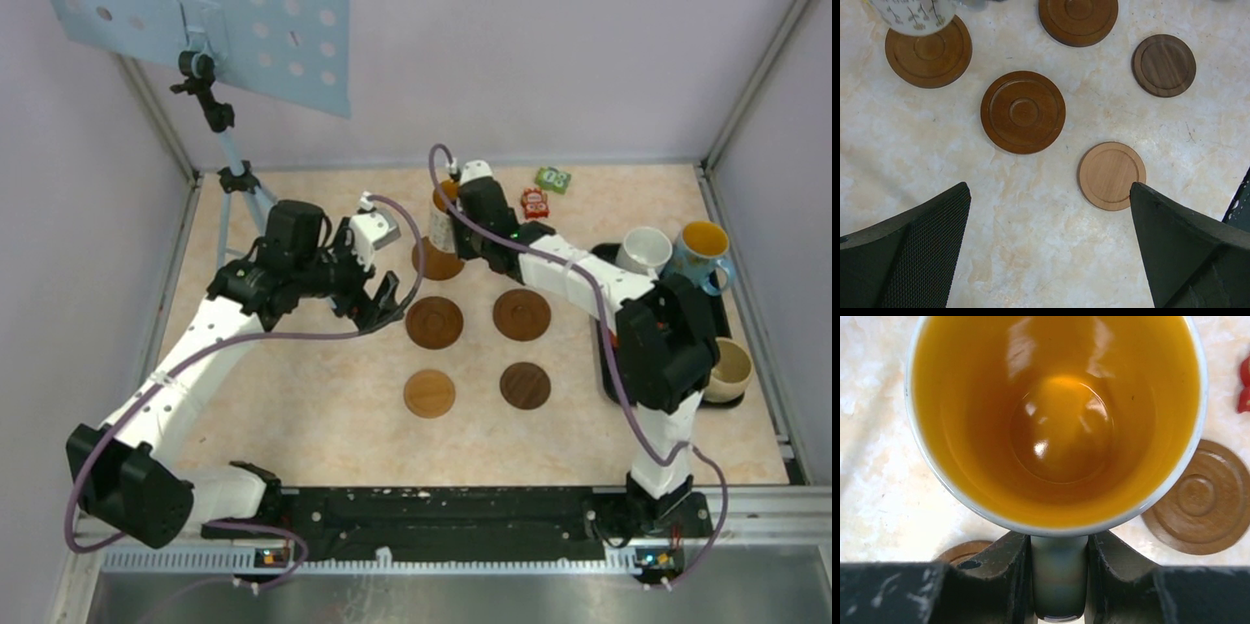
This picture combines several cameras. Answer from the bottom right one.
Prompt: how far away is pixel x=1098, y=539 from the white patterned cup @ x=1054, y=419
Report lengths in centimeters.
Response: Roughly 6.8 cm.

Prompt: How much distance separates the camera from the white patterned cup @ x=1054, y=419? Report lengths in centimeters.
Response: Roughly 13.9 cm.

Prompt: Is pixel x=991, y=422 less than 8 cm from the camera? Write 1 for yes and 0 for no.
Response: 0

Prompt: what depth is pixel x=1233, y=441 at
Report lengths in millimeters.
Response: Roughly 259 mm.

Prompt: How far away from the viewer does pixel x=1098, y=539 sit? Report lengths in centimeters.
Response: Roughly 9.4 cm.

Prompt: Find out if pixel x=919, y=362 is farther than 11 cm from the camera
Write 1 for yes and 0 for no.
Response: 0

